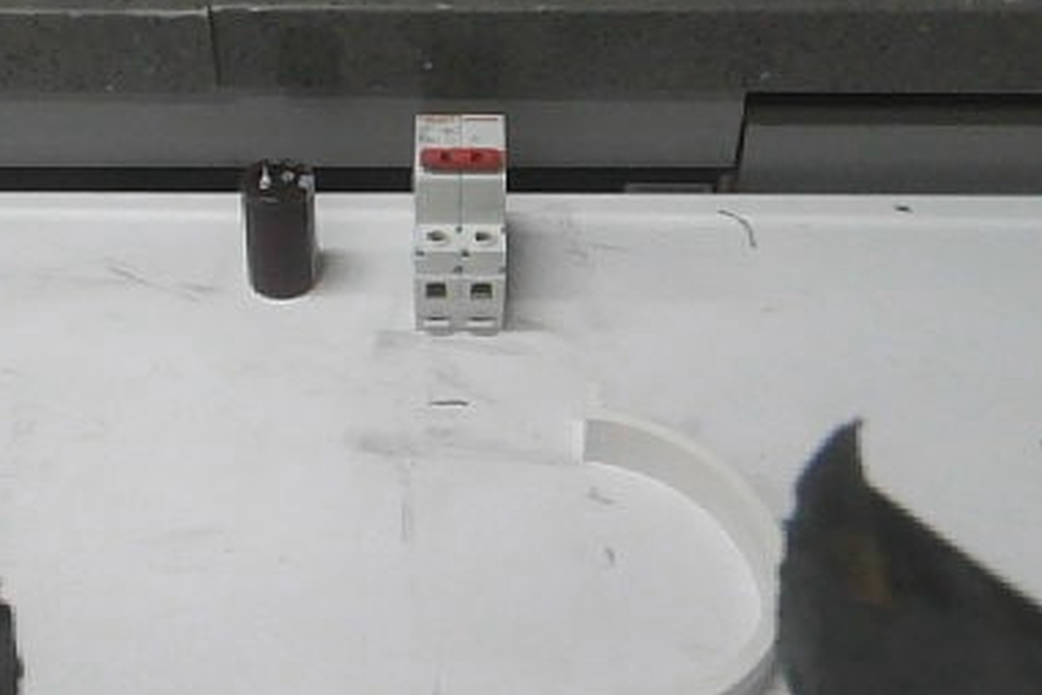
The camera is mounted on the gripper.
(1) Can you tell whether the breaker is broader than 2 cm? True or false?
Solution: true
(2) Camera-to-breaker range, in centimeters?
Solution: 51.0 cm
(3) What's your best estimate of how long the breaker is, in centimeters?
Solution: 8.4 cm
